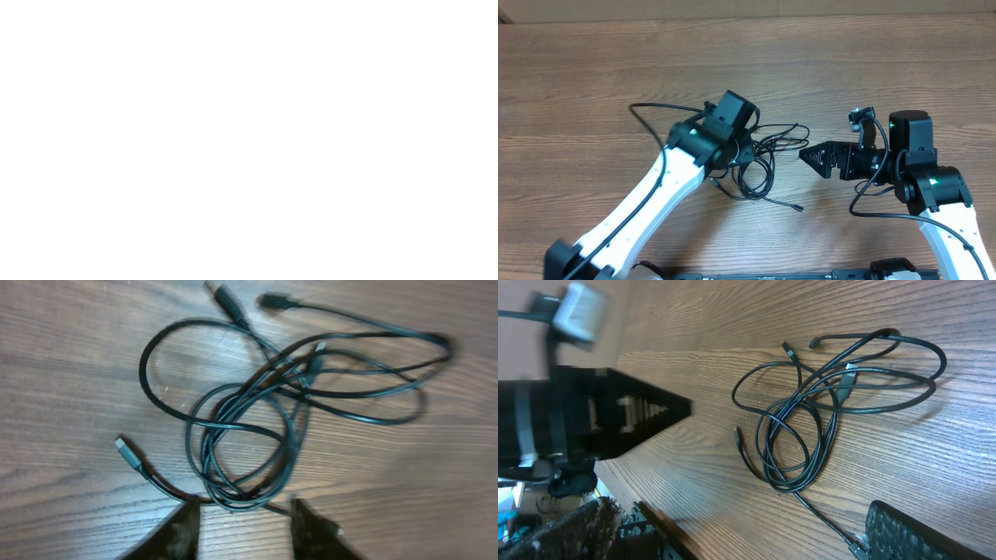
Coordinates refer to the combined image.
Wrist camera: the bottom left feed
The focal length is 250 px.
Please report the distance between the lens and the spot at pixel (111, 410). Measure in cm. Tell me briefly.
The depth of the spot at pixel (111, 410) is 21.1 centimetres.

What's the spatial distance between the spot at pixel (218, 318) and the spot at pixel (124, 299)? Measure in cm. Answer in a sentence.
The segment joining the spot at pixel (218, 318) and the spot at pixel (124, 299) has a length of 7.5 centimetres.

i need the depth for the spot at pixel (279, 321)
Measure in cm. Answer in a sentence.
The spot at pixel (279, 321) has a depth from the camera of 22.8 centimetres.

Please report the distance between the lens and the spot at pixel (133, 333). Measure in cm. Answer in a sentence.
In this image, the depth of the spot at pixel (133, 333) is roughly 20.3 centimetres.

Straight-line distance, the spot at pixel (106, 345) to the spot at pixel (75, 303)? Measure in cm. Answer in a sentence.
distance from the spot at pixel (106, 345) to the spot at pixel (75, 303) is roughly 3.6 centimetres

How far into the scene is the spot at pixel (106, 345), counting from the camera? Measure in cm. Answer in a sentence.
Looking through the camera, the spot at pixel (106, 345) is about 20.0 centimetres away.

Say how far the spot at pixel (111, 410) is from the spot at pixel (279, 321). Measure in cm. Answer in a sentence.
In the real scene, the spot at pixel (111, 410) and the spot at pixel (279, 321) are separated by 16.6 centimetres, point to point.

